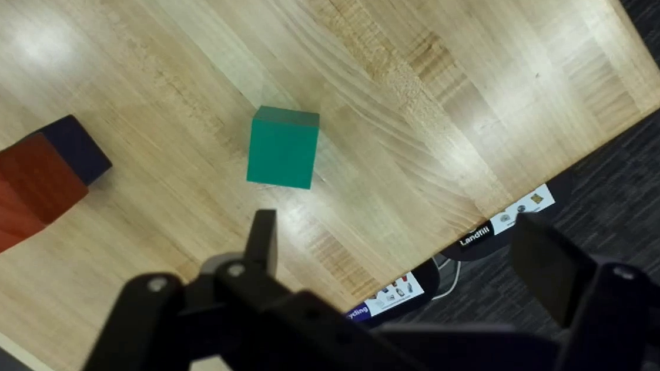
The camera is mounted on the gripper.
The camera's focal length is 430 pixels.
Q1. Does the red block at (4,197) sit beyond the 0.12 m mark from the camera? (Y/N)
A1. Y.

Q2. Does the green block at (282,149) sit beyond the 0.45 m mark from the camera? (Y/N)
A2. N.

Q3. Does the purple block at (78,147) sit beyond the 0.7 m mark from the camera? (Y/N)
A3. N.

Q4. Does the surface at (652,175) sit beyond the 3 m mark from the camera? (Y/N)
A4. N.

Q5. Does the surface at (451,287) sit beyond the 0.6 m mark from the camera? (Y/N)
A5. Y.

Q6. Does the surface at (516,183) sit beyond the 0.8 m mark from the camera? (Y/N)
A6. N.

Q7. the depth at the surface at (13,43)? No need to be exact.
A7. 0.30 m.

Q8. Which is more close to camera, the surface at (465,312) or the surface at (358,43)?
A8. The surface at (358,43).

